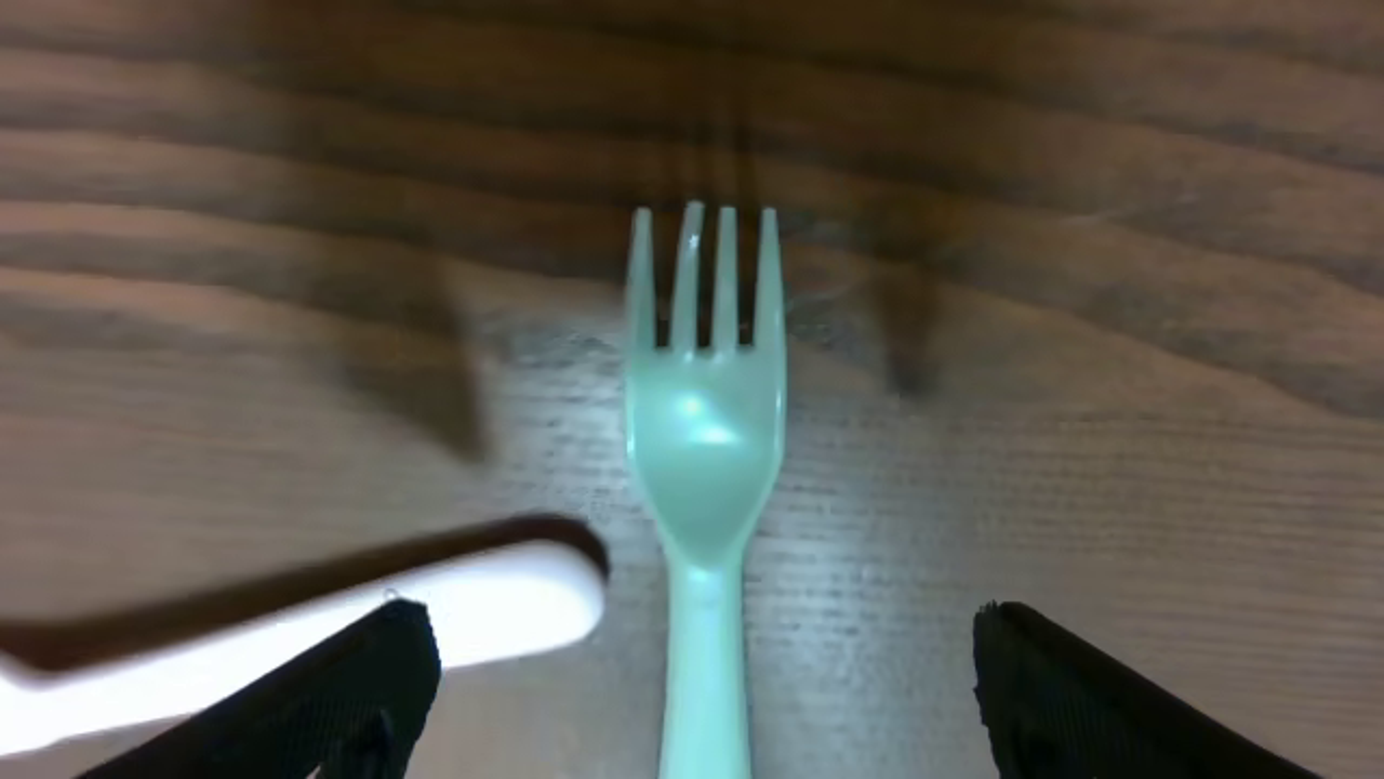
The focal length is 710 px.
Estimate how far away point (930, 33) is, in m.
0.092
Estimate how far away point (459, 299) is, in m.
0.106
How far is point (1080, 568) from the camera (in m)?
0.131
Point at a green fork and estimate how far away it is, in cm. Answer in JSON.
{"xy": [703, 464], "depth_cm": 11.3}
